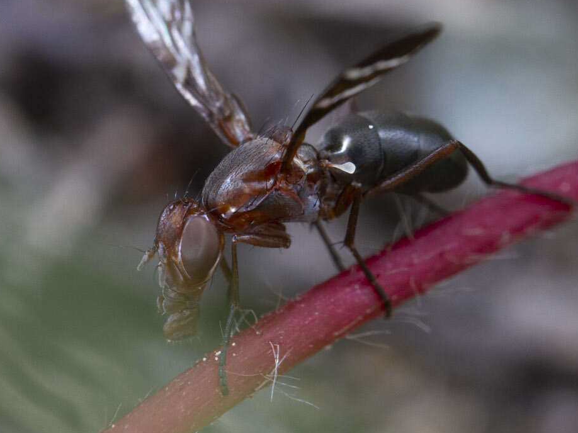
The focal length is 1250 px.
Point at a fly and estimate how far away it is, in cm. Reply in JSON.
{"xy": [277, 157], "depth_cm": 2.6}
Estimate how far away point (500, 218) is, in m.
0.021
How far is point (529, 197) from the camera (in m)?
0.021
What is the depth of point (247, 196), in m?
0.025
